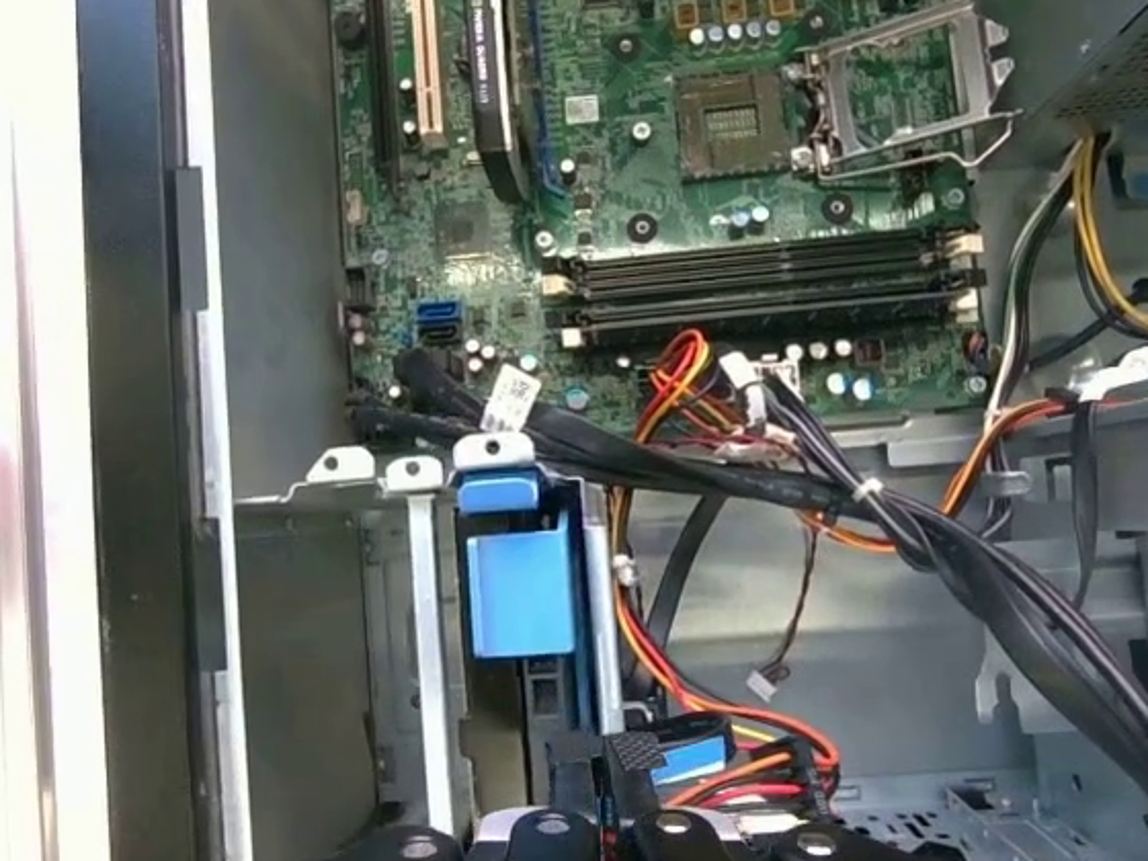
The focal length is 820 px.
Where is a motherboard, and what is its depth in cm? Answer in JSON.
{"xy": [585, 177], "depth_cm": 32.3}
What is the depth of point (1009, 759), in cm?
30.9
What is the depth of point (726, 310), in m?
0.303
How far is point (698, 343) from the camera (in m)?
0.253
